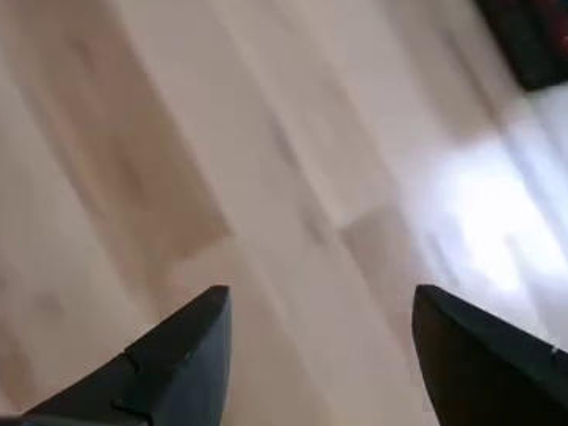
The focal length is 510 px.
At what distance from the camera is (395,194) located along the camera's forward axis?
0.771ft

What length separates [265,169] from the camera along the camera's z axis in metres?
0.204

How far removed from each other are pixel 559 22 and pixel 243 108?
18.8 centimetres

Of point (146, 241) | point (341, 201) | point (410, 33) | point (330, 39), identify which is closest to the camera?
point (146, 241)

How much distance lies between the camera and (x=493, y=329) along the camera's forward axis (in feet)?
0.270

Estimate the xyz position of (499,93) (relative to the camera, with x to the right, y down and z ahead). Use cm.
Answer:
(12.8, -7.1, 30.1)

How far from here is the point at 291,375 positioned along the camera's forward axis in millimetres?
184

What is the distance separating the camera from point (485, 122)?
0.286 metres

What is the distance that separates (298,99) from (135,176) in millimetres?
83

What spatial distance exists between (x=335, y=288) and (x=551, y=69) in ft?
0.637

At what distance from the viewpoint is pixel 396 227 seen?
0.754 feet

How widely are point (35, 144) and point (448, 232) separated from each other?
0.183 metres

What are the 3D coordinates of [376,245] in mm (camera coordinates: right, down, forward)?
(40, 14, 221)

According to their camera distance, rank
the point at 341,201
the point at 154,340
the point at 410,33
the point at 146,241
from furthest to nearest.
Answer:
the point at 410,33 → the point at 341,201 → the point at 146,241 → the point at 154,340

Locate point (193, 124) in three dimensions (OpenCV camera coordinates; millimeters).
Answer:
(-35, -34, 194)

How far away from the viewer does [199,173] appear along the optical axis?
0.189m

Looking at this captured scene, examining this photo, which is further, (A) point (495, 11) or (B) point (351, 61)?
(A) point (495, 11)

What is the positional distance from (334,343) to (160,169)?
0.093m

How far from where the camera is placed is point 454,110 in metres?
0.275

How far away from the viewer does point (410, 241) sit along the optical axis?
0.761ft

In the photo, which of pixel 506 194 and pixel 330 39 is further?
pixel 506 194

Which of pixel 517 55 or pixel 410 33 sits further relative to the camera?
pixel 517 55

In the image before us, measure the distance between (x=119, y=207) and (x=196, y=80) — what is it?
0.202 feet
